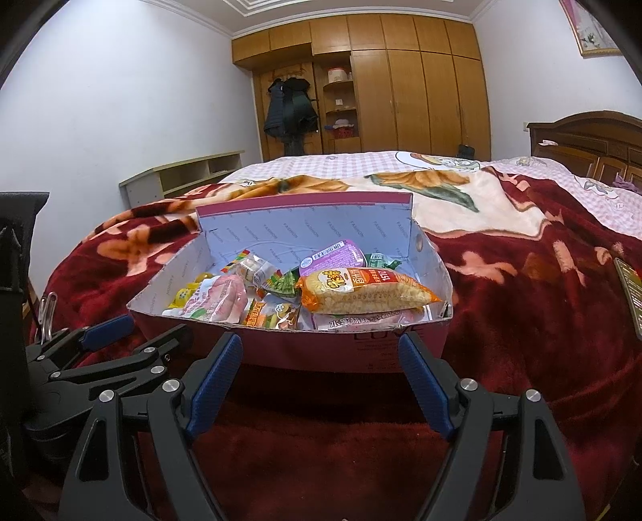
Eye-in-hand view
Q: I need to know: is the spot at <420, 179> nearer the camera than the orange noodle pack near <365, 292> is? True or false?
A: false
Q: Checking: how far is the spot at <318, 167> from my camera right now? No need to be exact.
A: 90 cm
Q: Quick one: depth of the spot at <494, 184>? No need to be exact.
A: 51 cm
Q: I'd like to know the distance between the spot at <281, 110> and the orange noodle pack near <365, 292>. No need to be exact.
A: 337 cm
Q: How far off is the spot at <374, 354> from whoever took this picture? No need to be exact.
A: 15 cm
